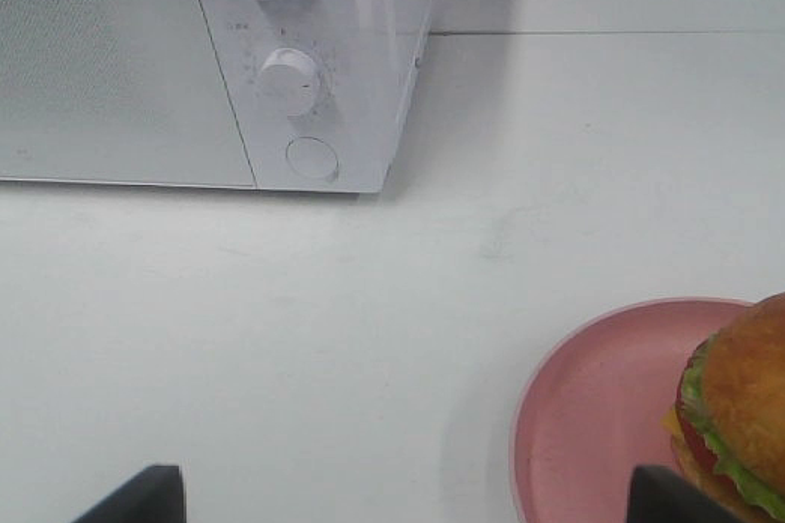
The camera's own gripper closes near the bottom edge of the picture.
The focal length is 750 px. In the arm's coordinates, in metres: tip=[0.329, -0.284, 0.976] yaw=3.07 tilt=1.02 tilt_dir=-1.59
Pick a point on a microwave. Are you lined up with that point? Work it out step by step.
Microwave: pixel (182, 87)
Where the gripper would land, going straight down: below the image
Error right in the image ≈ -0.153 m
Error up in the image ≈ 0.369 m
Image right, in the arm's axes = (cos(yaw), sin(yaw)) = (cos(3.07), sin(3.07)) = (-0.997, 0.072)
Image up, in the arm's axes = (-sin(yaw), cos(yaw)) = (-0.072, -0.997)
Move = error right × image right + error up × image up = -0.153 × (-0.997, 0.072) + 0.369 × (-0.072, -0.997) = (0.126, -0.379) m
Target = tip + move = (0.329, -0.284) + (0.126, -0.379) = (0.455, -0.663) m
Length of the move = √(0.126² + (-0.379)²) = 0.399 m
Lined up (within 0.02 m)? 0.399 ≥ 0.02, so no
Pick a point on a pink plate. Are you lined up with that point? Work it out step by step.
Pink plate: pixel (599, 396)
Where the gripper would land, going straight down: below the image
Error right in the image ≈ 0.089 m
Error up in the image ≈ 0.163 m
Image right, in the arm's axes = (cos(yaw), sin(yaw)) = (cos(3.07), sin(3.07)) = (-0.997, 0.072)
Image up, in the arm's axes = (-sin(yaw), cos(yaw)) = (-0.072, -0.997)
Move = error right × image right + error up × image up = 0.089 × (-0.997, 0.072) + 0.163 × (-0.072, -0.997) = (-0.100, -0.156) m
Target = tip + move = (0.329, -0.284) + (-0.100, -0.156) = (0.229, -0.440) m
Length of the move = √((-0.100)² + (-0.156)²) = 0.185 m
Lined up (within 0.02 m)? 0.185 ≥ 0.02, so no
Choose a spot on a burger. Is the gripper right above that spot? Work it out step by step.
Burger: pixel (776, 424)
Where the gripper would land, going straight down: below the image
Error right in the image ≈ 0.133 m
Error up in the image ≈ 0.096 m
Image right, in the arm's axes = (cos(yaw), sin(yaw)) = (cos(3.07), sin(3.07)) = (-0.997, 0.072)
Image up, in the arm's axes = (-sin(yaw), cos(yaw)) = (-0.072, -0.997)
Move = error right × image right + error up × image up = 0.133 × (-0.997, 0.072) + 0.096 × (-0.072, -0.997) = (-0.140, -0.086) m
Target = tip + move = (0.329, -0.284) + (-0.140, -0.086) = (0.189, -0.370) m
Length of the move = √((-0.140)² + (-0.086)²) = 0.164 m
Lined up (within 0.02 m)? 0.164 ≥ 0.02, so no
